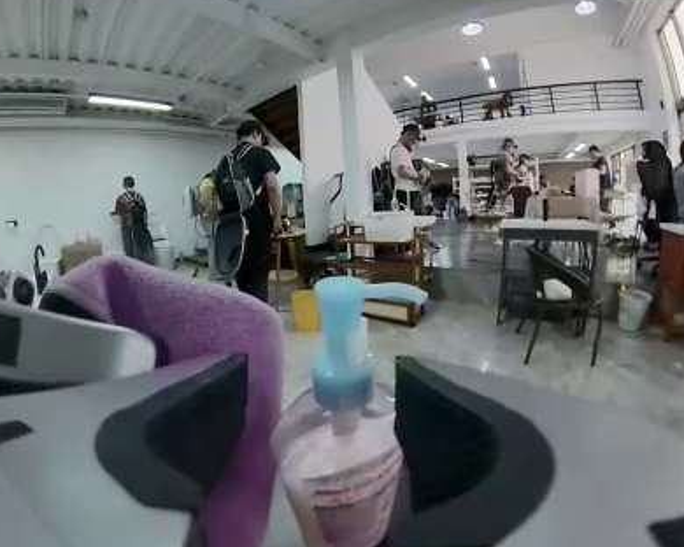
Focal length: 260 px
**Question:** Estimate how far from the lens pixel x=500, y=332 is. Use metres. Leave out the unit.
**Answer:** 1.853

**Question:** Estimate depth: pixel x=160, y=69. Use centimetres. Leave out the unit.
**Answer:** 229.5

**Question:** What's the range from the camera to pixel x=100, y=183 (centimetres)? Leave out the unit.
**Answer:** 309.4

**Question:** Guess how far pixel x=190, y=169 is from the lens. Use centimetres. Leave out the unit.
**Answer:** 418.5

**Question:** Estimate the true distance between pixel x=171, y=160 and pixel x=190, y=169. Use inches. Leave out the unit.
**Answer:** 15.7

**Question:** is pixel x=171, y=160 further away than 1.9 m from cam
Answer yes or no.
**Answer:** Yes.

